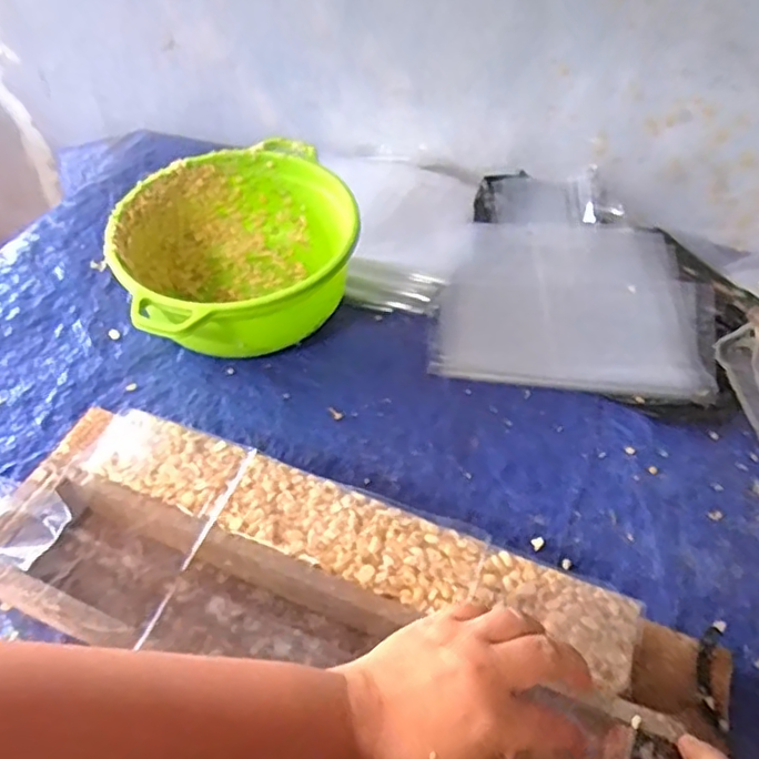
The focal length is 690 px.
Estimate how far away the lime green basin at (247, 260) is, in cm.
62.2
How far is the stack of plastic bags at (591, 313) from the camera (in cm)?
65.1
